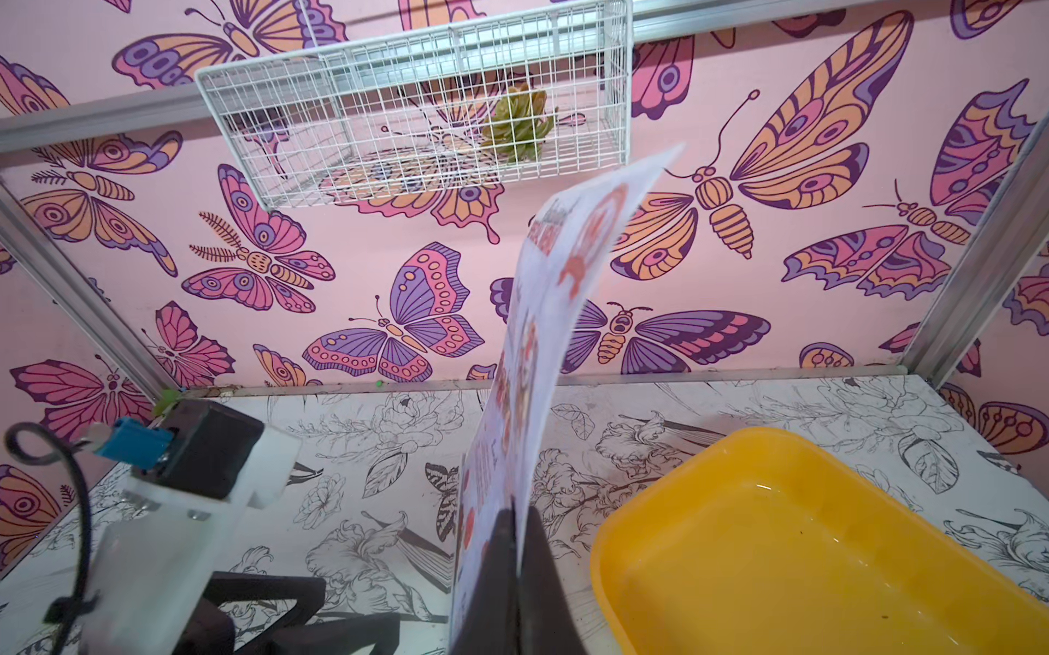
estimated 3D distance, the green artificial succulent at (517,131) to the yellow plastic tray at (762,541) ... 0.408 m.
